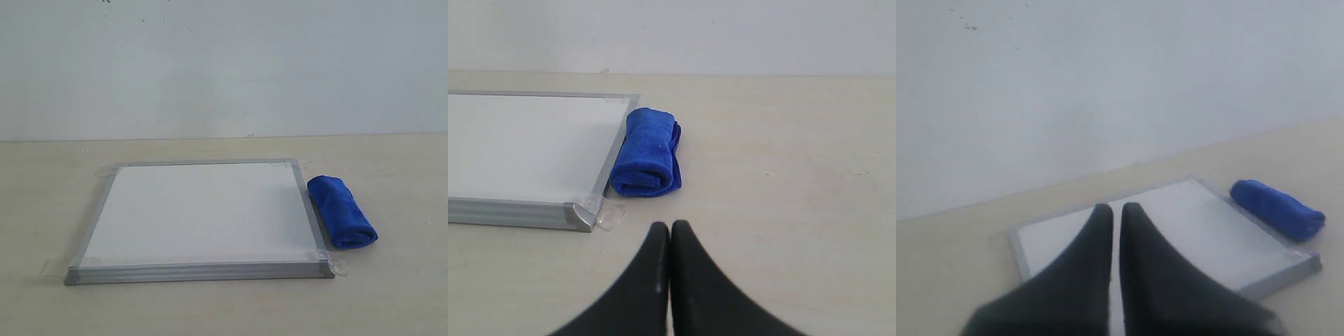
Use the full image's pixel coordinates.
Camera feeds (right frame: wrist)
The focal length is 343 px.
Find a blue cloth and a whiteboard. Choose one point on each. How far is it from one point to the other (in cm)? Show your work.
Blue cloth: pixel (1277, 208), depth ≈ 58.6 cm
Whiteboard: pixel (1204, 234), depth ≈ 57.5 cm
Gap across the image ≈ 13.3 cm
Depth gap = 58.6 - 57.5 = 1.1 cm
Total distance = √(gap across the image² + depth gap²) = √(13.3² + 1.1²) = 13.3 cm
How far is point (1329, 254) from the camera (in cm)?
52.4
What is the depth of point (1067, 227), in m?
0.60
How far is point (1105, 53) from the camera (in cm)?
66.6
